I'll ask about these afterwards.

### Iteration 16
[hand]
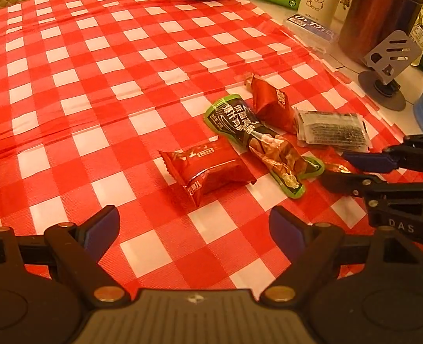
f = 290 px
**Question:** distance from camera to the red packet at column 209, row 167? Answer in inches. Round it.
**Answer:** The depth is 8 inches.


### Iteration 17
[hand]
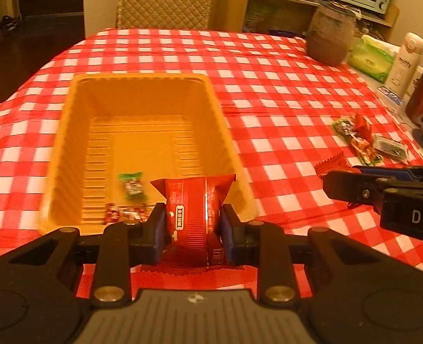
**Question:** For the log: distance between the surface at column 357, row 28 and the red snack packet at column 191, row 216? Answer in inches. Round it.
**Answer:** About 61 inches, straight-line.

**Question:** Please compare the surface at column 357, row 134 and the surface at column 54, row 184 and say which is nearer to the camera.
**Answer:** The surface at column 54, row 184 is nearer.

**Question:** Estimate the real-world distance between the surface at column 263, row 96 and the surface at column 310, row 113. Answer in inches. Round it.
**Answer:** 4 inches


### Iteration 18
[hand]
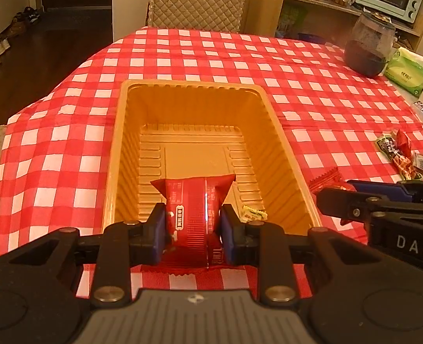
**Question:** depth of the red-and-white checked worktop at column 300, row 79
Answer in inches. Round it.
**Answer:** It's 24 inches away.

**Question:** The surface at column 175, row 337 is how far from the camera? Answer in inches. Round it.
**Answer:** It's about 2 inches away.

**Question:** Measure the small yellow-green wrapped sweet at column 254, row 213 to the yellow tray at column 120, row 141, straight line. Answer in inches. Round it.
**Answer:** Around 7 inches.

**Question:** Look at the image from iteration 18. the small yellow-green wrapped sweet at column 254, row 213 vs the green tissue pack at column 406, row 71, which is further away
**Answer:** Looks like the green tissue pack.


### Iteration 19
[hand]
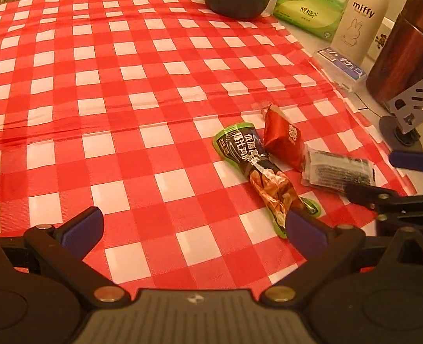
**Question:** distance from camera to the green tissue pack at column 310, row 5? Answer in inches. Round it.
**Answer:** 19 inches from the camera.

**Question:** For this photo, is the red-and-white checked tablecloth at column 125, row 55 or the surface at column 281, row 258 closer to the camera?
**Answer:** The surface at column 281, row 258 is closest.

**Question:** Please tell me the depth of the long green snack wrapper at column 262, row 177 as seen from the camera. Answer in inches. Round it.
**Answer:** 10 inches, roughly.

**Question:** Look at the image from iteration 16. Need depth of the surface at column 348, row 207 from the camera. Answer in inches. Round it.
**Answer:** I'd say 10 inches.

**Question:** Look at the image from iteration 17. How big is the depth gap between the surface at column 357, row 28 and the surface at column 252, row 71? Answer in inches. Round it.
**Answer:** 25 inches farther.

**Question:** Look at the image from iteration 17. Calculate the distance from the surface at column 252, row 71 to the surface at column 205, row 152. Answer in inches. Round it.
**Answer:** It's about 12 inches.

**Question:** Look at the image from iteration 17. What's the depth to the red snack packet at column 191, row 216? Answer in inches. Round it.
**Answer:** About 6 inches.

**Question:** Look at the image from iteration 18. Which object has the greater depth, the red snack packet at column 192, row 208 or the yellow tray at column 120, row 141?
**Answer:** Looks like the yellow tray.

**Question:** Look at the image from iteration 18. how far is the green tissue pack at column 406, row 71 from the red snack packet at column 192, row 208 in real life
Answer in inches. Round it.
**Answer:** It's about 34 inches.

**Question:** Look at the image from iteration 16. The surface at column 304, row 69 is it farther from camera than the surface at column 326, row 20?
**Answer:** no

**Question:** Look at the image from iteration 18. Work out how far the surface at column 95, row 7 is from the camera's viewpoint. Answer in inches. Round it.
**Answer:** Maybe 102 inches.

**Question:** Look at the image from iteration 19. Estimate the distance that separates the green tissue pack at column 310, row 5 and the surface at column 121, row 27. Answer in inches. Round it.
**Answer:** Best guess: 14 inches.

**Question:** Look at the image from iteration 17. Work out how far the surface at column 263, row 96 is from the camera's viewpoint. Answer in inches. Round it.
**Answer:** Estimated at 22 inches.

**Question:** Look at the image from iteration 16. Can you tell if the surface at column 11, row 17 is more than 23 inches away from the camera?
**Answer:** no

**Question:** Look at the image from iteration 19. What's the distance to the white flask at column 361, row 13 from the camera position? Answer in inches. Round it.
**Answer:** Estimated at 15 inches.

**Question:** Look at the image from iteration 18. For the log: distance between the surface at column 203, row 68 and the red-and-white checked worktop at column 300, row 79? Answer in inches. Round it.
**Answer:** Roughly 9 inches in a straight line.

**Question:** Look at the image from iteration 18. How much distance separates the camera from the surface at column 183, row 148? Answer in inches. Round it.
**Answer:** Close to 16 inches.

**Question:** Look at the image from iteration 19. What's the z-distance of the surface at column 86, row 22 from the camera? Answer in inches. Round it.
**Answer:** Somewhere near 15 inches.

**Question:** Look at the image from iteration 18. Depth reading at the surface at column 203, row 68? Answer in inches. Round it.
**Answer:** Somewhere near 22 inches.

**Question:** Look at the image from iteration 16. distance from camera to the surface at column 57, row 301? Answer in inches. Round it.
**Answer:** I'd say 2 inches.

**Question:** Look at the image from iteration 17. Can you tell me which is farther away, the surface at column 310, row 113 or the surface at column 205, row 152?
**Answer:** Farther: the surface at column 310, row 113

